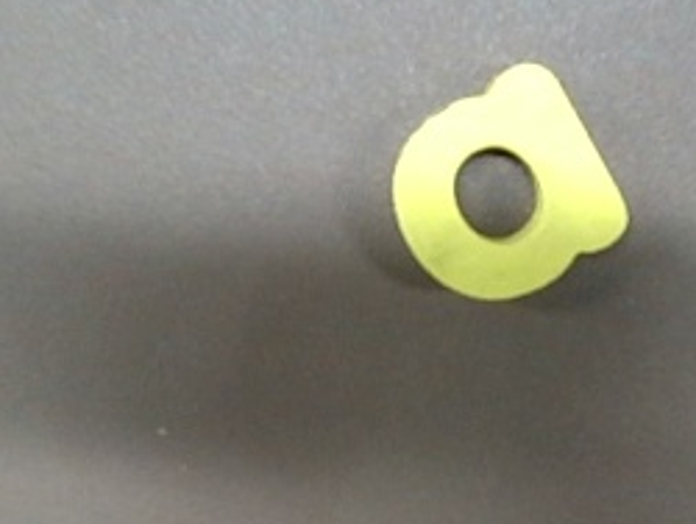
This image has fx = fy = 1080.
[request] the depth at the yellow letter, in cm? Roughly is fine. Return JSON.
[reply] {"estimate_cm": 13}
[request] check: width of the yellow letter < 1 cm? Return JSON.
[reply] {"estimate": false}
